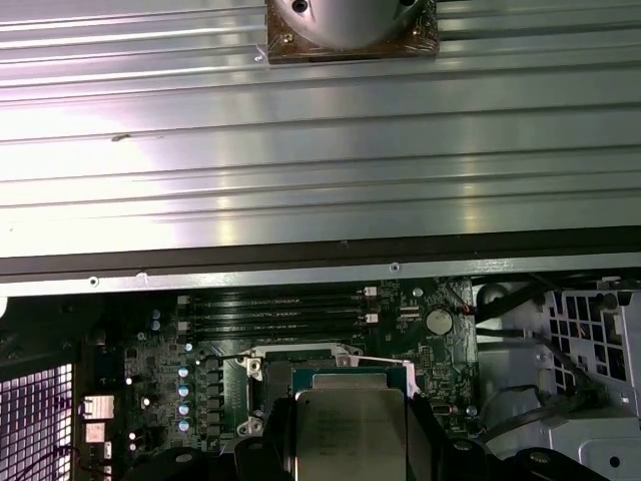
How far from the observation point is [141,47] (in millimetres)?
385

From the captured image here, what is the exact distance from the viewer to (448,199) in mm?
359

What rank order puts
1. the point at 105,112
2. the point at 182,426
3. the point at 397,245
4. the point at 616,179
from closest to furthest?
the point at 397,245
the point at 182,426
the point at 616,179
the point at 105,112

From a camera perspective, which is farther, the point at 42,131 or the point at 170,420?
the point at 42,131

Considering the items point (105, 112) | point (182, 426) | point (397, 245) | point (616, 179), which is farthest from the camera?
point (105, 112)

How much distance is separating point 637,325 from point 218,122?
358 millimetres

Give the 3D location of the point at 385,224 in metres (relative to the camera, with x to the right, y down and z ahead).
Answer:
(0.060, -0.019, 0.359)

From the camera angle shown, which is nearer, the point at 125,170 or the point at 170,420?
the point at 170,420

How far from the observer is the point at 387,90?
1.214 feet

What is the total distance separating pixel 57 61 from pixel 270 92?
0.21m

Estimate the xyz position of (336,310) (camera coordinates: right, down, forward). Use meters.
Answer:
(0.014, 0.051, 0.321)

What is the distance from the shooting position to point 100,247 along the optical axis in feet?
1.21

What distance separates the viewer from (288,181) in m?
0.37

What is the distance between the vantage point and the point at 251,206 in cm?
36.6

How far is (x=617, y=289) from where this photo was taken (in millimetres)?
247

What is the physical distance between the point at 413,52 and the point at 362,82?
53mm

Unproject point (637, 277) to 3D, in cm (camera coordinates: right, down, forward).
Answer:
(20.4, 2.0, 25.1)

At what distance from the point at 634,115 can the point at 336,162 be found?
27.4 cm

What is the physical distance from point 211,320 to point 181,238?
0.09 metres

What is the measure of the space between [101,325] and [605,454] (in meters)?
0.35

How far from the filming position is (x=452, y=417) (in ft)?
1.02

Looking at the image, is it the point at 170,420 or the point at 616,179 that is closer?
the point at 170,420

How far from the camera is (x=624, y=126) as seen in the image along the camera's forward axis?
0.36 m
